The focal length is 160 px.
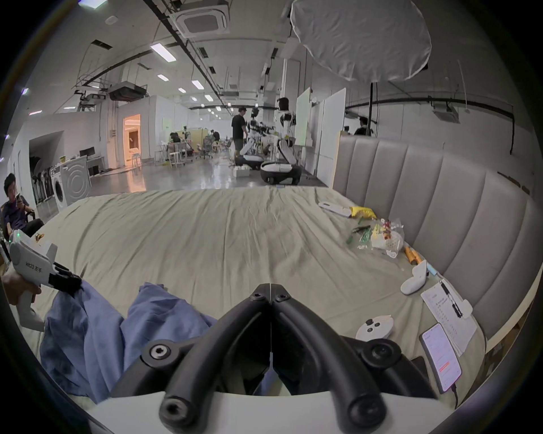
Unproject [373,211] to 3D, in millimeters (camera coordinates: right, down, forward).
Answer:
(444, -24, 613)

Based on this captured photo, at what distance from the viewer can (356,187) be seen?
0.721m

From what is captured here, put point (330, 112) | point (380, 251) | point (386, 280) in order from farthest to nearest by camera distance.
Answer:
point (330, 112) > point (380, 251) > point (386, 280)

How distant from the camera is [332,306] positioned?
0.258 meters

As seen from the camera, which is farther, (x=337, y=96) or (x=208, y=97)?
(x=208, y=97)

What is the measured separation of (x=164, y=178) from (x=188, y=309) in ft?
13.222

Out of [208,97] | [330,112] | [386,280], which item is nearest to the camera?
[386,280]

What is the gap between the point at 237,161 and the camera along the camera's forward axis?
3644 mm

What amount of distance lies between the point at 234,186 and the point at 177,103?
21.025 feet

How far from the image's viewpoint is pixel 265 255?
0.384m

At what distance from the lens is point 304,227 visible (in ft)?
1.691

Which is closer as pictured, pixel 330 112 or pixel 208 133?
pixel 330 112

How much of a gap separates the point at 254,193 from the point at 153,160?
6.801m

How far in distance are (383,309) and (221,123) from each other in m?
7.569

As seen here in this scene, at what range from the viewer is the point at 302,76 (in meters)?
4.366

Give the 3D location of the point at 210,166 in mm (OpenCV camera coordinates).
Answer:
(-1791, -1495, 4339)

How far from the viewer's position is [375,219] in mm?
568

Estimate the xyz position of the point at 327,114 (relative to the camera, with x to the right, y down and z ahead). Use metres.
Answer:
(1.067, -1.992, 2.566)

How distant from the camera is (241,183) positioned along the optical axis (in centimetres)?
277.6

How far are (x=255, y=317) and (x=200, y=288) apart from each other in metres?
0.256

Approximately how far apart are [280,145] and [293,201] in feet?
7.146

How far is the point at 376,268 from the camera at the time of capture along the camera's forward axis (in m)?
0.343

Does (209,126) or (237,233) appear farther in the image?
(209,126)
